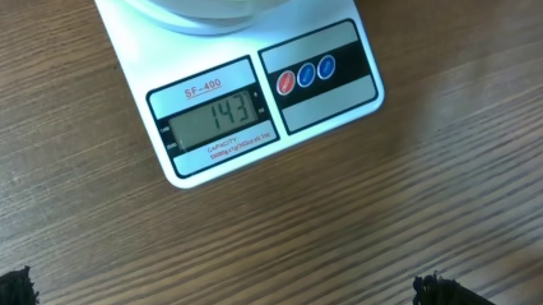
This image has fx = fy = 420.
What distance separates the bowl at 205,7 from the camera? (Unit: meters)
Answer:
0.181 meters.
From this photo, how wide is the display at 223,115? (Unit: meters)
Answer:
0.020 meters.
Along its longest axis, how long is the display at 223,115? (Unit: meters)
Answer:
0.050 meters.
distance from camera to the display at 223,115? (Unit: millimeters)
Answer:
251 millimeters.
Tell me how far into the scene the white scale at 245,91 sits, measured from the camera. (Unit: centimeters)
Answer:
25.3 centimeters.
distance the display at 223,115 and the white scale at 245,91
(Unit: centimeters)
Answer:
2.0 centimeters.
